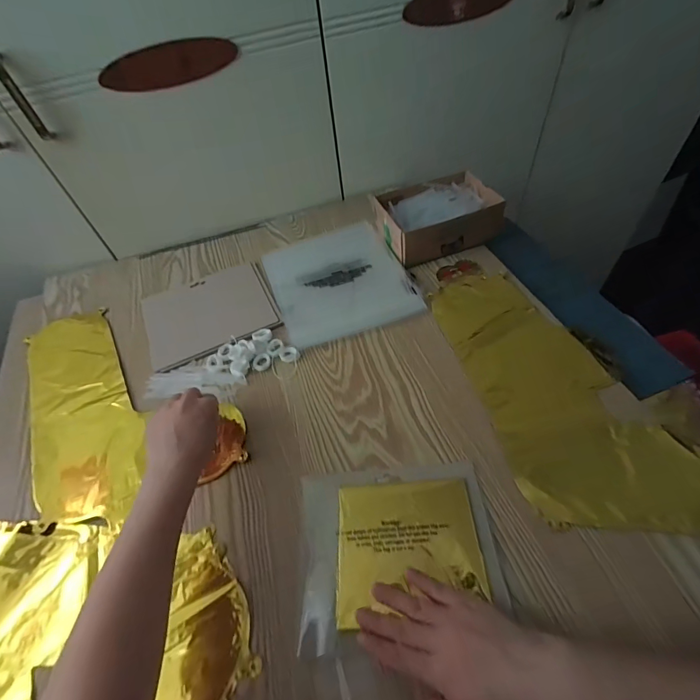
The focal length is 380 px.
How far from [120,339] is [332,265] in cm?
36.1

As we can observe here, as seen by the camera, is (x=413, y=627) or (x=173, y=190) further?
(x=173, y=190)

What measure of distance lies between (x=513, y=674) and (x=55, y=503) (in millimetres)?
496

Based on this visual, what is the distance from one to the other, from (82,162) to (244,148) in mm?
251

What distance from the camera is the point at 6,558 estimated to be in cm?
41.0

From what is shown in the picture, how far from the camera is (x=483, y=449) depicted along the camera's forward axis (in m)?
0.438

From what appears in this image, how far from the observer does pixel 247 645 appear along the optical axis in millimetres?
350

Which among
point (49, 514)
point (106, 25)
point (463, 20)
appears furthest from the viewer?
point (463, 20)

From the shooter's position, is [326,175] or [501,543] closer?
[501,543]

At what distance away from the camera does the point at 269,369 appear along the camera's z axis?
21.11 inches

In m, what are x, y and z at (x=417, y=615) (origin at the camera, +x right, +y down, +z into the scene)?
(0.059, 0.230, 0.329)

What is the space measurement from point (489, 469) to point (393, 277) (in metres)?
0.326

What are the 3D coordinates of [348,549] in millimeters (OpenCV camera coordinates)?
(-1, 199, 378)

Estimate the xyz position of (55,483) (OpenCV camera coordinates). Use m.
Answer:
(-0.355, 0.160, 0.456)

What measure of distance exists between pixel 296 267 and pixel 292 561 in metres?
0.447

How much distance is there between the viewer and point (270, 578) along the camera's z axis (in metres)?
0.380

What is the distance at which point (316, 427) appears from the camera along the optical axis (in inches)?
18.76

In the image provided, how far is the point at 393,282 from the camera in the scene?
1.995 feet

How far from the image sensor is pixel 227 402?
0.512 metres

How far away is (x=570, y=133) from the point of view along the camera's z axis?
104.3 cm

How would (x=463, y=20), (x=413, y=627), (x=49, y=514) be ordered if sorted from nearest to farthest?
1. (x=413, y=627)
2. (x=49, y=514)
3. (x=463, y=20)

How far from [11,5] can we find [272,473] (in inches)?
26.72

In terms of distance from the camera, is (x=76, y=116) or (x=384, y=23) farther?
(x=384, y=23)
